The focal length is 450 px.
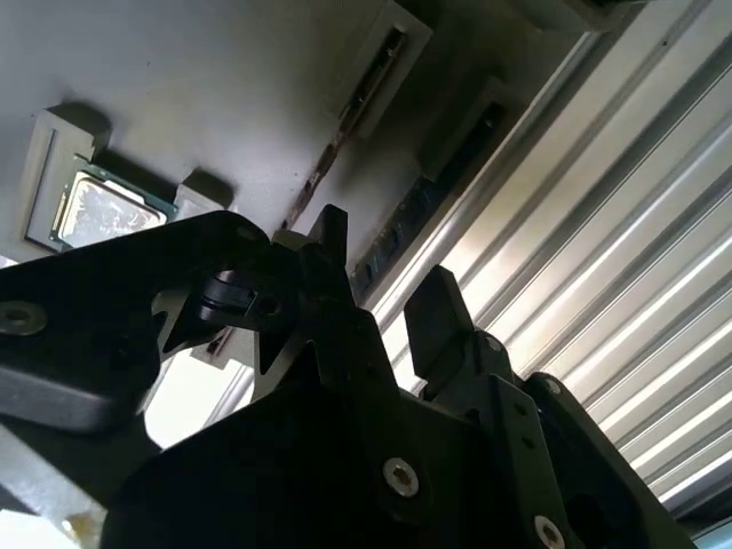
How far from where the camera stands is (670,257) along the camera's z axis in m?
0.192

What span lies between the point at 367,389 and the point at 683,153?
0.544 feet

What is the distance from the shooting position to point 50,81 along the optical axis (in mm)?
147

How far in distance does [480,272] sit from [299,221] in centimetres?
8.1

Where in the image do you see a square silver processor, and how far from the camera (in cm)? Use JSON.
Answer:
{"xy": [103, 211], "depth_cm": 15.8}

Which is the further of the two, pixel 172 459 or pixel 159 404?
pixel 159 404

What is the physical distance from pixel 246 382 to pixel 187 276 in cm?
14.7

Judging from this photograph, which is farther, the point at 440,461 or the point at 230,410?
the point at 230,410

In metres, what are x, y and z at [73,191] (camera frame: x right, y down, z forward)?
(-0.101, -0.029, 0.155)

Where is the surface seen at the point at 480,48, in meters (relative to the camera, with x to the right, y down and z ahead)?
(0.037, -0.073, 0.145)

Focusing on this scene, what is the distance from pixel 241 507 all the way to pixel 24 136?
0.162m

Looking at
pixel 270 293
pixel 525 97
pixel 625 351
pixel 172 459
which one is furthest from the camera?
pixel 625 351

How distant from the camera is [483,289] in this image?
0.653 feet

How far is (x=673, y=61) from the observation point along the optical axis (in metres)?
0.154

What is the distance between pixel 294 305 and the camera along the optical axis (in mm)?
107

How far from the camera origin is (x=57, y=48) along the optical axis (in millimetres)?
143

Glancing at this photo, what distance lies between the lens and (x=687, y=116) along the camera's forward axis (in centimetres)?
16.3

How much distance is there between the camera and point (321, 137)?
15.7 centimetres
